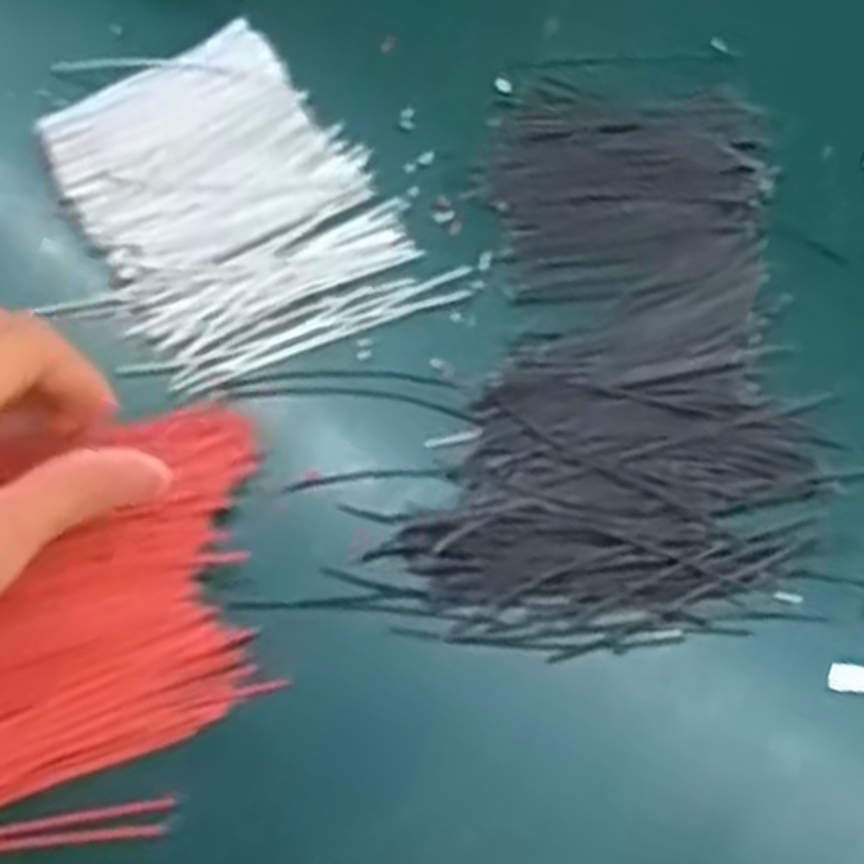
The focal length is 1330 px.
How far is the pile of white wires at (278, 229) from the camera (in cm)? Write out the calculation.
Edge pixels: (166, 57), (315, 350)
Actual size ~ 10.6 cm
Apparent size = sqrt((315 - 166)**2 + (350 - 57)**2) = 329 px
Depth = focal length * actual size / apparent size = 1330 * 10.6 / 329 = 42.9 cm
